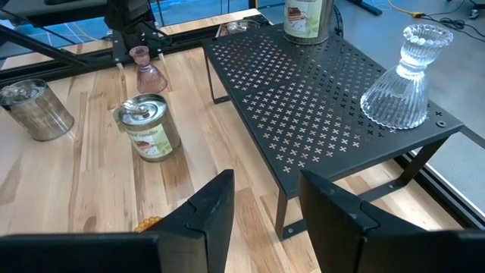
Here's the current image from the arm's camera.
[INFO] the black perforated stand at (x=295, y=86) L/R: Right
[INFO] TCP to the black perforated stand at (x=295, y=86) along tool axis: 228 millimeters
